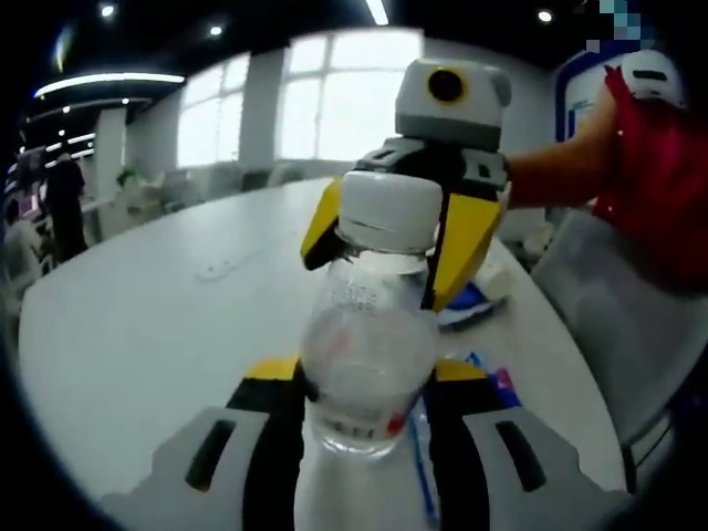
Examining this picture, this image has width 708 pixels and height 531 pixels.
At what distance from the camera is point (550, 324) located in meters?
0.272

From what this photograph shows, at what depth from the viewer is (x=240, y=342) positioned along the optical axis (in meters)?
0.216

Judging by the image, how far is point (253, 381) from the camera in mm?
78

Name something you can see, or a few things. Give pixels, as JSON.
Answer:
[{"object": "clear water bottle", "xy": [365, 365]}, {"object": "white table", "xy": [144, 321]}]

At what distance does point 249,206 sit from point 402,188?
90.2 cm

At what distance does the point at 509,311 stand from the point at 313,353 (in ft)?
1.109

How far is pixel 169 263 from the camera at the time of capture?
34.6cm

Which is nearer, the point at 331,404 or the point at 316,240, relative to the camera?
the point at 331,404

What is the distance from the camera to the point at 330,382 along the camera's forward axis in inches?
2.92

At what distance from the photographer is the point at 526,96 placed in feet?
5.378

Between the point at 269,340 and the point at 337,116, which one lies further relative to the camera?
the point at 337,116

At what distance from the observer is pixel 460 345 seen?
0.242 metres

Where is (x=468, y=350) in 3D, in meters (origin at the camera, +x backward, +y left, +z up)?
(-0.236, -0.120, -0.103)

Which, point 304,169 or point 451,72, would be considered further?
point 304,169

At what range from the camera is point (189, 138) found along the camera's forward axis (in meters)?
2.784

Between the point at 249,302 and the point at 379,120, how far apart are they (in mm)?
2555

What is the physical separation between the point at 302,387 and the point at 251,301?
23.4 cm

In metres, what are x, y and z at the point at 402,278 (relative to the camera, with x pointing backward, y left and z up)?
(-0.073, -0.012, -0.006)
